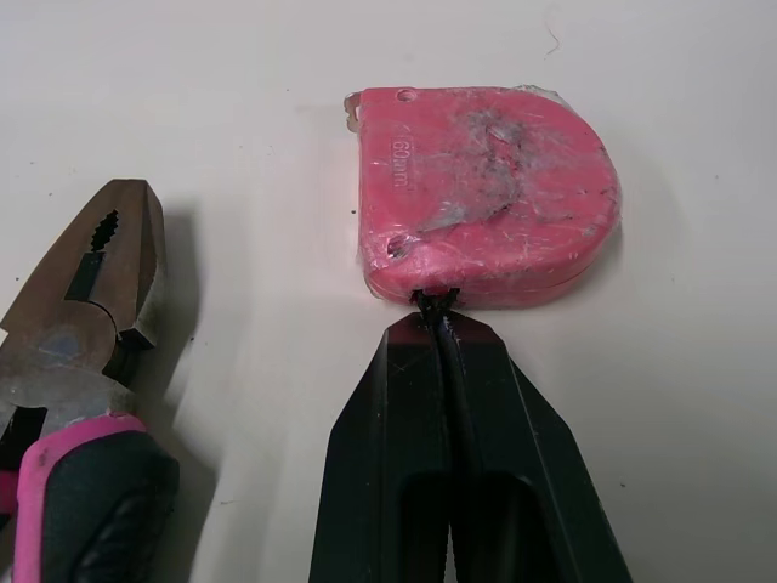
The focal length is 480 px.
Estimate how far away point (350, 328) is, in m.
0.098
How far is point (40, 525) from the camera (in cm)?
6.6
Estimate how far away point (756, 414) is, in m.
0.090
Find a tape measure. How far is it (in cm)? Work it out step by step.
Position in the image: (487, 193)
Opposite edges: (358, 197), (620, 197)
Size in the image = 620 - 358 = 262 px
Actual size ~ 5.6 cm
Distance from the camera = focal length * actual size / size in the image = 480 * 5.6 / 262 = 10.3 cm
